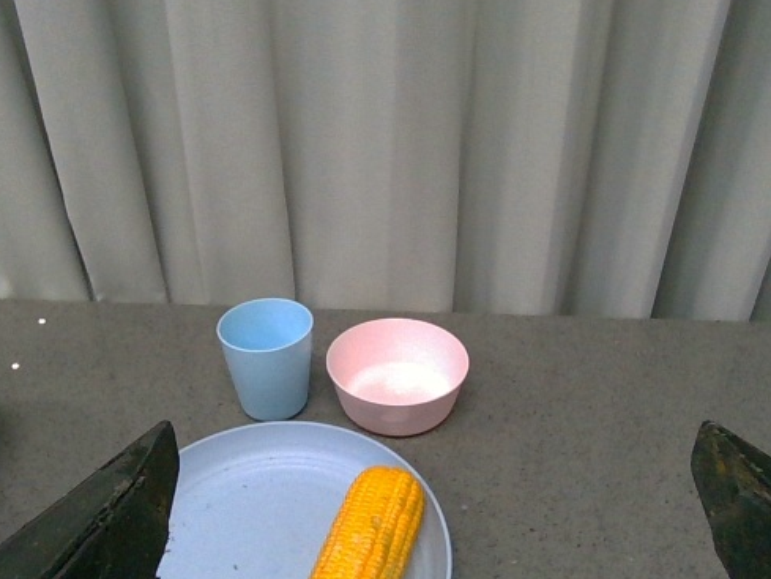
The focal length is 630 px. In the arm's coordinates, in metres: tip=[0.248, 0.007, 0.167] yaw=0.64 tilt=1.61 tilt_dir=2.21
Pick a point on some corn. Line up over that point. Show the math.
Corn: pixel (361, 564)
Where the gripper would land: below the picture
Offset right in the picture ≈ -0.020 m
Offset up in the picture ≈ 0.164 m
Picture right, in the arm's axes = (cos(yaw), sin(yaw)) = (cos(0.64), sin(0.64)) = (0.802, 0.597)
Picture up, in the arm's axes = (-sin(yaw), cos(yaw)) = (-0.597, 0.802)
Move = offset right × picture right + offset up × picture up = -0.020 × (0.802, 0.597) + 0.164 × (-0.597, 0.802) = (-0.114, 0.120) m
Goal = tip + move = (0.248, 0.007) + (-0.114, 0.120) = (0.134, 0.127) m
Distance to move = √((-0.114)² + 0.120²) = 0.166 m
Already lined up (within 0.02 m)? 0.166 ≥ 0.02, so no
